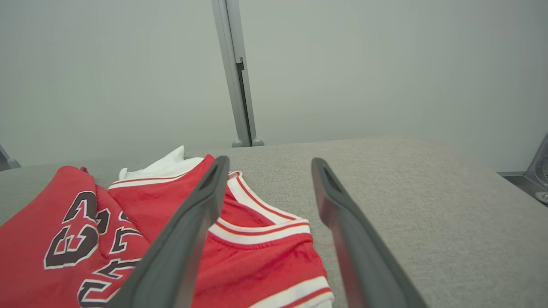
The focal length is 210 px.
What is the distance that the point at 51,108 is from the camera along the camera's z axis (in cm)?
68.2

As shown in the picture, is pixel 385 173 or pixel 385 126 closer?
pixel 385 173

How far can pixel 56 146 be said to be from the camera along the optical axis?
0.757 meters

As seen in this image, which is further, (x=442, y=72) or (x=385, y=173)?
(x=442, y=72)

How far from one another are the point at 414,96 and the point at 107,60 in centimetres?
91.2

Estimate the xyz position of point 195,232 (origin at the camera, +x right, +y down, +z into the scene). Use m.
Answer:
(-0.025, 0.026, 0.068)

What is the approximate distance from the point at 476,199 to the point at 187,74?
681 mm

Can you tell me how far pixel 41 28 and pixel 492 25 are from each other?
1237mm

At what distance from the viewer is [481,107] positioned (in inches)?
24.23

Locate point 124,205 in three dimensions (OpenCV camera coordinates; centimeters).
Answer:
(-18.6, 6.7, 26.0)

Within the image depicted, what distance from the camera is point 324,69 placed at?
59.1 cm

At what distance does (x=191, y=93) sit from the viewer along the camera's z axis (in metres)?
0.639

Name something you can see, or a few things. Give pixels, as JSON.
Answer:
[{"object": "jersey", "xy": [128, 214]}]

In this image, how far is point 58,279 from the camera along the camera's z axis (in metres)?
0.174

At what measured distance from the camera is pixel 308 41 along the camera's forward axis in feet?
1.829

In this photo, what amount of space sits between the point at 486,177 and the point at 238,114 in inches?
23.09

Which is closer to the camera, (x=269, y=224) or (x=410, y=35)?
(x=269, y=224)

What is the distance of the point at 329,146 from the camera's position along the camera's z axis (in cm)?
38.9
